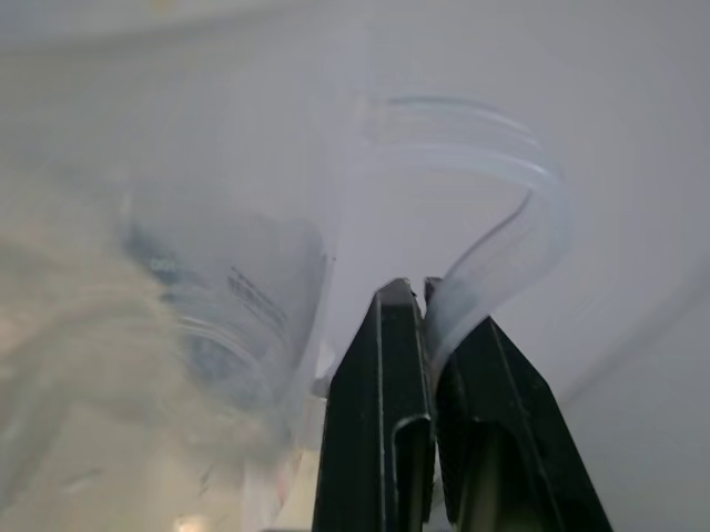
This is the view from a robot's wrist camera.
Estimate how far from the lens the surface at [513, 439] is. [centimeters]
6.1 cm
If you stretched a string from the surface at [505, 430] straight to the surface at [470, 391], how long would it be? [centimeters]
0.7 cm
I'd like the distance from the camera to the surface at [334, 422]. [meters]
0.063 m
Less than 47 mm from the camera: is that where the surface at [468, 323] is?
no
